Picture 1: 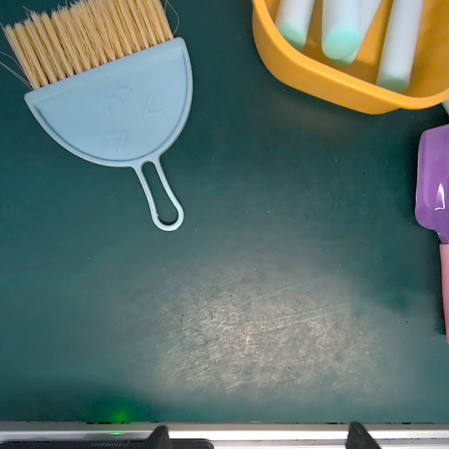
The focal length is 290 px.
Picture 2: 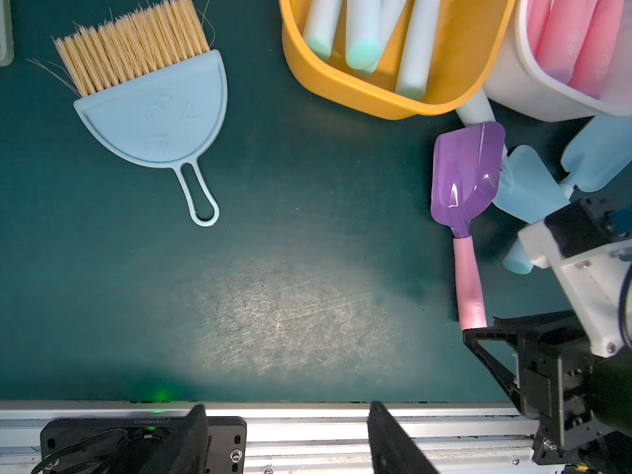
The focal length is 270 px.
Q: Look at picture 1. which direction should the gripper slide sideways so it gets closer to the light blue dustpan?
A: Left.
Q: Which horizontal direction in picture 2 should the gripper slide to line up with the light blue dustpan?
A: Left.
